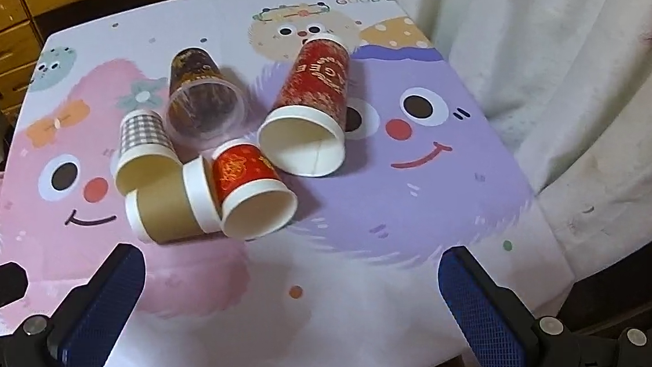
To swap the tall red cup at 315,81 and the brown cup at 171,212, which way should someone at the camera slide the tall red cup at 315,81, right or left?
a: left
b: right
a: left
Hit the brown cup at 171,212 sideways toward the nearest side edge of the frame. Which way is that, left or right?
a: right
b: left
b: left
